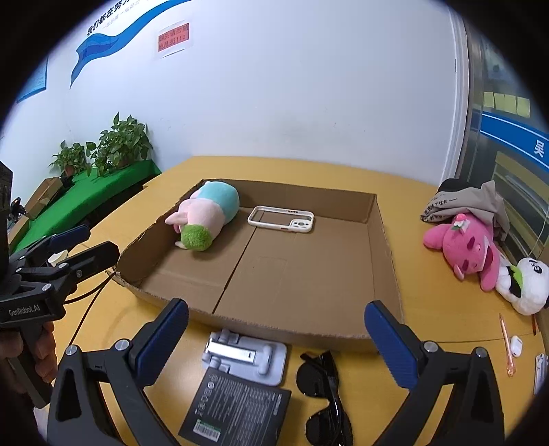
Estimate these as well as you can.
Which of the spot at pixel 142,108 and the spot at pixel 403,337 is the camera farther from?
the spot at pixel 142,108
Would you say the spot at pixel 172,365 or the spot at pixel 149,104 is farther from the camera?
the spot at pixel 149,104
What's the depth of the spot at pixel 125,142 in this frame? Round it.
~90cm
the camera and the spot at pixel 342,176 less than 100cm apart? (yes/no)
yes
